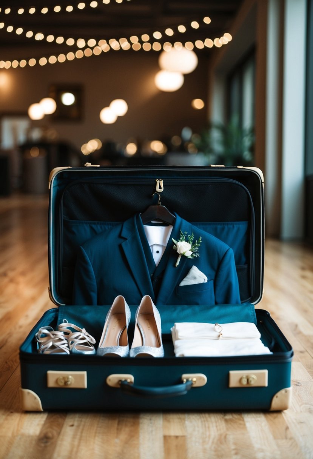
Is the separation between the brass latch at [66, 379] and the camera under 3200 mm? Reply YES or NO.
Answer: YES
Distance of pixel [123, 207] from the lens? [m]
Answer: about 2.202 m
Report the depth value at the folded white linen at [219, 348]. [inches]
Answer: about 74.4 in
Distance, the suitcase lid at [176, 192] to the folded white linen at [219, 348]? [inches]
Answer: about 20.9 in
